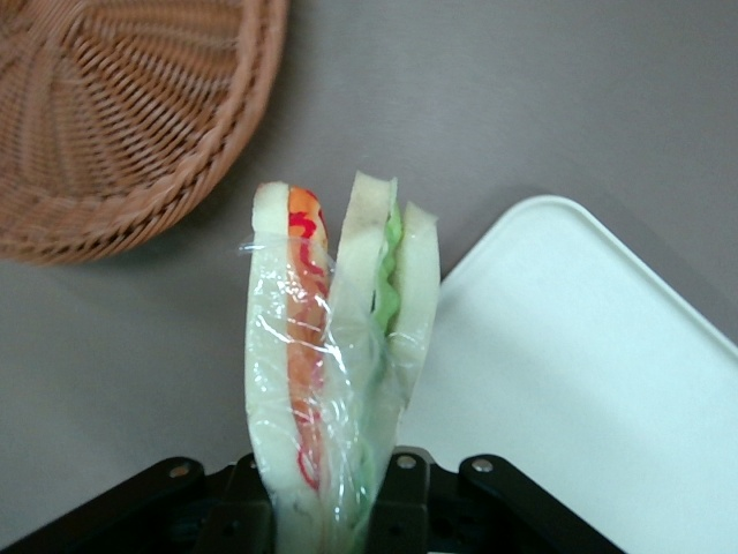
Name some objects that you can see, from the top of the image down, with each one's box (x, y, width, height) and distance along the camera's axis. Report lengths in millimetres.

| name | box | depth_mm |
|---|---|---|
| brown wicker basket | [0, 0, 287, 263] | 277 |
| white tray | [400, 196, 338, 358] | 290 |

